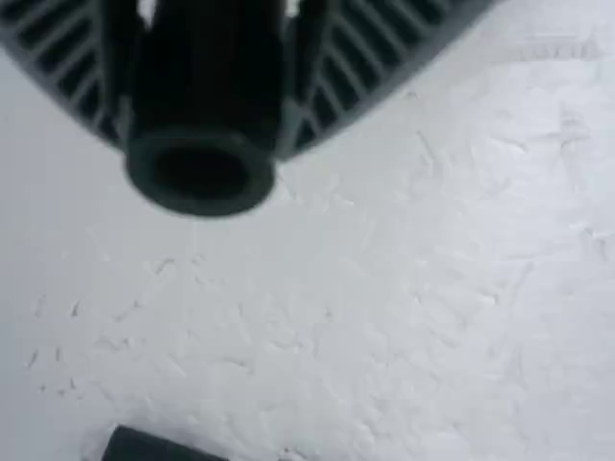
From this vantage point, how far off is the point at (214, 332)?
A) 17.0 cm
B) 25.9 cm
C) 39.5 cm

B

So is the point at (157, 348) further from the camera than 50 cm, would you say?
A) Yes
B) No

B

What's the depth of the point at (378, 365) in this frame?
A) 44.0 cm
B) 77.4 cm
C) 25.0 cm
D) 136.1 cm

C

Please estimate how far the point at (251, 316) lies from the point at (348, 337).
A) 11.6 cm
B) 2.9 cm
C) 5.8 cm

C

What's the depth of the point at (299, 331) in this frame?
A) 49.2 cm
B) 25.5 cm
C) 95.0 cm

B

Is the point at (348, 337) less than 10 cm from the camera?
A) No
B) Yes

A

